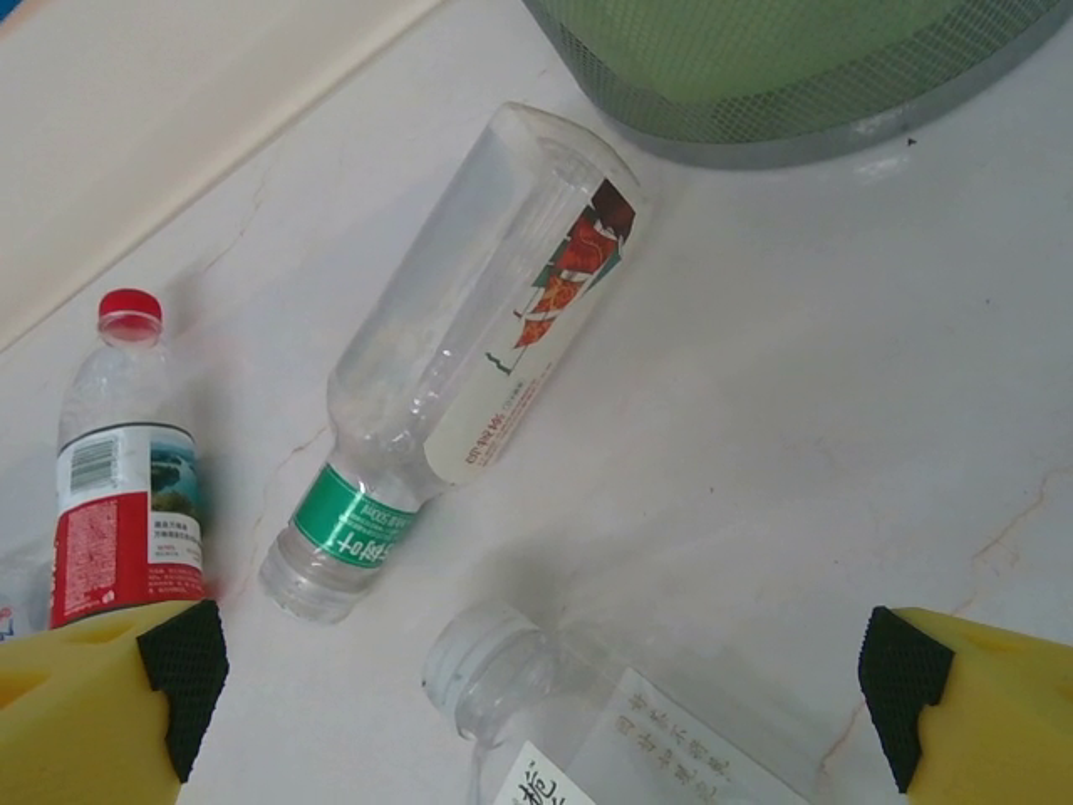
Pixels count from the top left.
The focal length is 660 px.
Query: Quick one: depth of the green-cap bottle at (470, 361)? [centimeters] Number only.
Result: 22.2
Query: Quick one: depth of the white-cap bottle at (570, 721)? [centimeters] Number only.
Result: 22.0
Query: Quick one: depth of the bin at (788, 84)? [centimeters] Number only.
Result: 21.4
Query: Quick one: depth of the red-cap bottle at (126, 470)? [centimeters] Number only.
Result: 30.5
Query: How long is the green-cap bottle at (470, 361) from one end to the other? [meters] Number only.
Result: 0.202
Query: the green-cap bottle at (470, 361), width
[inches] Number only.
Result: 2.7
